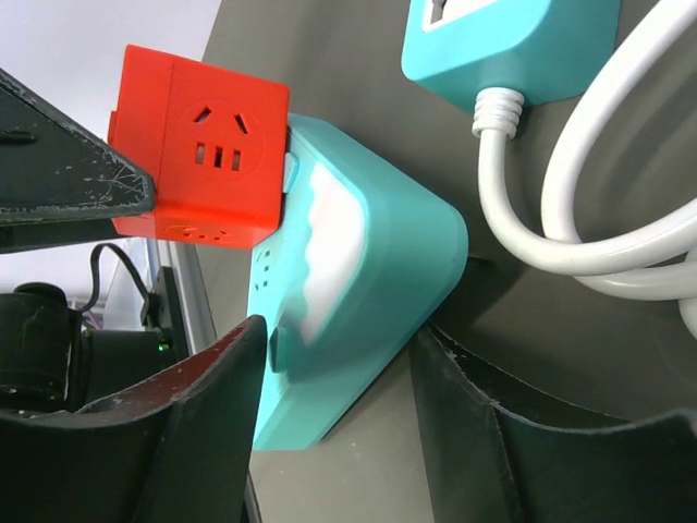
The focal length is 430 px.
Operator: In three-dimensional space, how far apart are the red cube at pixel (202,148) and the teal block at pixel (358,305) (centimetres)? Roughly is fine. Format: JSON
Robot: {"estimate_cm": 9}
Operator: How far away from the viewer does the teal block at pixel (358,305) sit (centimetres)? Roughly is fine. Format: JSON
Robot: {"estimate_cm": 11}
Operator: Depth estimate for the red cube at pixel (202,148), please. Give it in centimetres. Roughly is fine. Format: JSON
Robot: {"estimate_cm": 15}
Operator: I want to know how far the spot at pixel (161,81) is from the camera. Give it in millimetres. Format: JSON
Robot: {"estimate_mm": 149}
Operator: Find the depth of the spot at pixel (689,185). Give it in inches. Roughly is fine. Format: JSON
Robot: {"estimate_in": 4}
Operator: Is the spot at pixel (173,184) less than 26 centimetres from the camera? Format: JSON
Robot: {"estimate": true}
